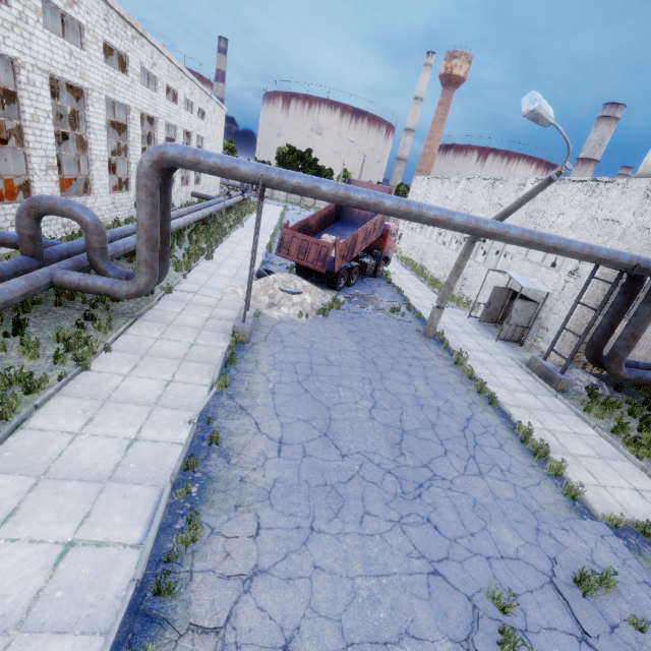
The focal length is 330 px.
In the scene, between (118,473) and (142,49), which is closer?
(118,473)

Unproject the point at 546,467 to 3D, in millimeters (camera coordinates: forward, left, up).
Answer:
(8305, -5645, -3620)

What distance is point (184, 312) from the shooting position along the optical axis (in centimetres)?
1177

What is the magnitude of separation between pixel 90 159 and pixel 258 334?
15.2m

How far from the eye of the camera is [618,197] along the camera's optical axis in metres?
12.9

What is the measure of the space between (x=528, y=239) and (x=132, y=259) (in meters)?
16.0

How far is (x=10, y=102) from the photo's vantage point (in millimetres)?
13203

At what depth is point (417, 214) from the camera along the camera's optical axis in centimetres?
952

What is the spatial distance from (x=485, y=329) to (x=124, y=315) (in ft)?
55.7

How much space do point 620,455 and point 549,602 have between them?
6.69 meters

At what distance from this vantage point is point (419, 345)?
45.2 ft

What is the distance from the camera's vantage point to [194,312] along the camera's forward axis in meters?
11.9

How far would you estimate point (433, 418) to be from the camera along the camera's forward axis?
9.21 metres

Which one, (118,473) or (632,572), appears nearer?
(118,473)

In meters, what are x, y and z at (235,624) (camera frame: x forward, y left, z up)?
(4.18, 1.16, -3.83)

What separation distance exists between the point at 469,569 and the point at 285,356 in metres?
6.99

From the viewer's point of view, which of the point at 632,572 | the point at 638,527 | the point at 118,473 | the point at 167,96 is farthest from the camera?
the point at 167,96

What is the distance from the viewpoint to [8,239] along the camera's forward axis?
37.7ft

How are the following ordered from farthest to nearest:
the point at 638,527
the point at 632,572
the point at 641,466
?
the point at 641,466, the point at 638,527, the point at 632,572

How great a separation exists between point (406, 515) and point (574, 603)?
2.83 metres

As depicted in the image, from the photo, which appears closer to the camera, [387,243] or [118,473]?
[118,473]

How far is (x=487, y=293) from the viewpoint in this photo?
784 inches

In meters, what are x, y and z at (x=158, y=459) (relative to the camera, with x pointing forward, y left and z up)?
(6.10, 3.14, -2.51)
